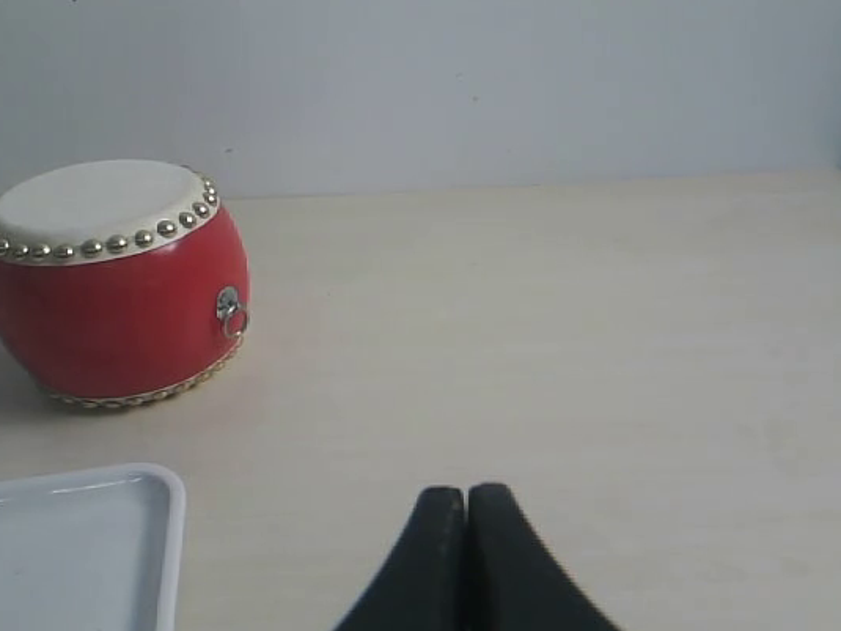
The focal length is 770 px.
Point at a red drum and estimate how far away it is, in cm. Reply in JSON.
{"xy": [112, 288], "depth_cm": 38.6}
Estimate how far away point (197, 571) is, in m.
0.340
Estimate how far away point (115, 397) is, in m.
0.422
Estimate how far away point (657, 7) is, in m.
0.619
